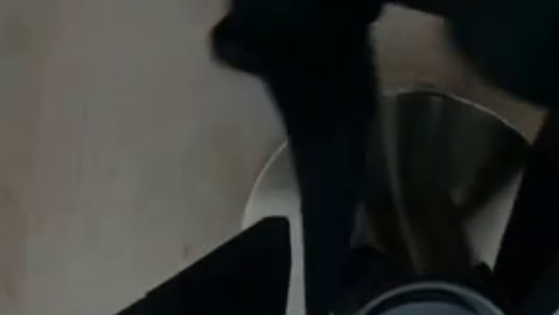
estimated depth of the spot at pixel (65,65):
21.5 centimeters
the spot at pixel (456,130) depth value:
18.9 centimeters
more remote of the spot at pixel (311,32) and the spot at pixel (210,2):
the spot at pixel (210,2)
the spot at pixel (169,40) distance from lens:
20.9 centimeters
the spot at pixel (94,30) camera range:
21.3 centimeters
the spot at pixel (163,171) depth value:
21.3 centimeters
